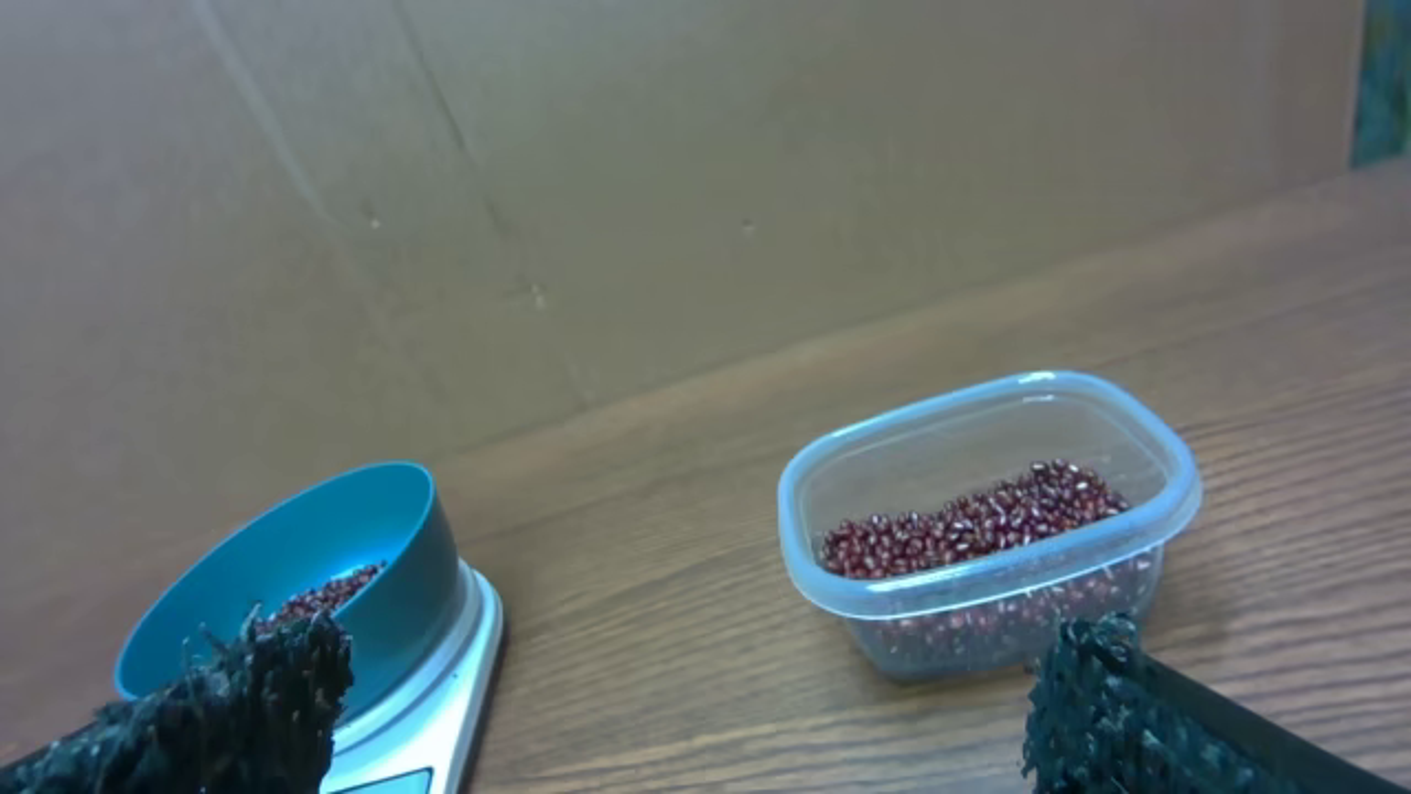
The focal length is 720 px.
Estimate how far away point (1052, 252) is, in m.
0.605
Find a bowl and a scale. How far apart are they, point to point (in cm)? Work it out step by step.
Bowl: pixel (953, 618), depth: about 27.6 cm
Scale: pixel (404, 746), depth: about 34.5 cm
Difference across the image: about 25.6 cm
Depth difference = 34.5 - 27.6 = 6.9 cm
Straight-line distance = sqrt(difference across the image^2 + depth difference^2) = sqrt(25.6^2 + 6.9^2) = 26.5 cm
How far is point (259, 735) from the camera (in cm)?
7.6
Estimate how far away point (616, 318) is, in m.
0.632
